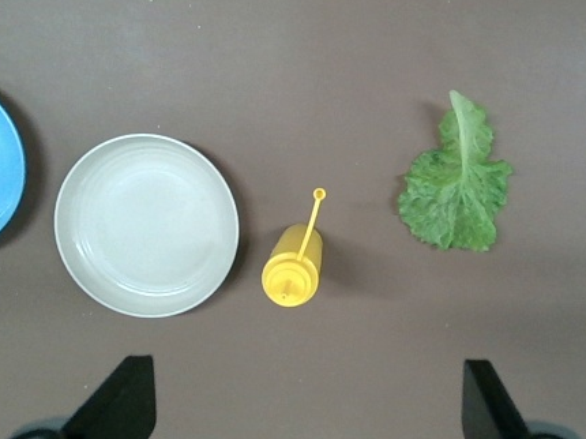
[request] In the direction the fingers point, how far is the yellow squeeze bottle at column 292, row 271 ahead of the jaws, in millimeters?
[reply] 266
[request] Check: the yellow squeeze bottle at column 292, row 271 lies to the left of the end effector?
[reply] yes
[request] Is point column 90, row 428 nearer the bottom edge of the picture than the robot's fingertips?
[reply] yes
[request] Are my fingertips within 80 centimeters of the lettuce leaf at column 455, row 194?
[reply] yes
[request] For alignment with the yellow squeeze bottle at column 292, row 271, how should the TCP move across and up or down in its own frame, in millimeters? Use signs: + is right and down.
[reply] (-32, 47)
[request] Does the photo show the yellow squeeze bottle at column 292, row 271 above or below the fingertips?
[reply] above
